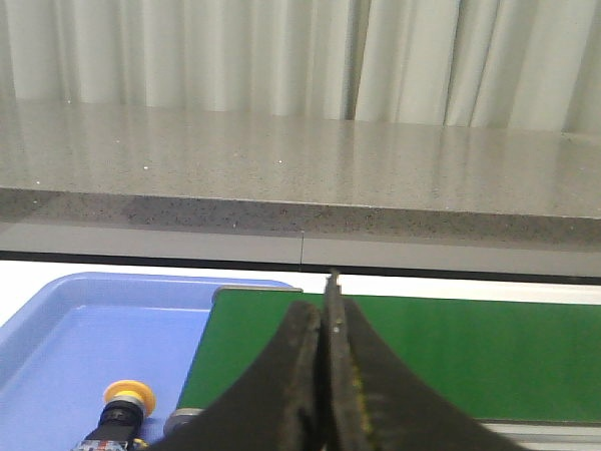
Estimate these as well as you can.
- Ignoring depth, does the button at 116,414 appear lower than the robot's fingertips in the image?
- Yes.
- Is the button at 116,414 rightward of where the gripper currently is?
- No.
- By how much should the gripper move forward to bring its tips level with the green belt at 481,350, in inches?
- Around 8.6 in forward.
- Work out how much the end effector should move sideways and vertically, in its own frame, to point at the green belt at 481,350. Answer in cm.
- Go 12.5 cm to the right and 15.2 cm down.
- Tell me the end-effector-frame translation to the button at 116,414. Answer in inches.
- Measured from the fingertips in the end effector's frame, the button at 116,414 lies 5.4 in to the left, 6.7 in down and 6.9 in forward.
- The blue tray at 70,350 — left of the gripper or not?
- Yes.
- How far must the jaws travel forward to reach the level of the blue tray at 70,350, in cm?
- 28.4 cm in the pointing direction.
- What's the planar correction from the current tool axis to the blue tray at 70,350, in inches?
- To line the gripper up with the blue tray at 70,350 in its own frame, it should move 8.7 in to the left and 7.6 in down.
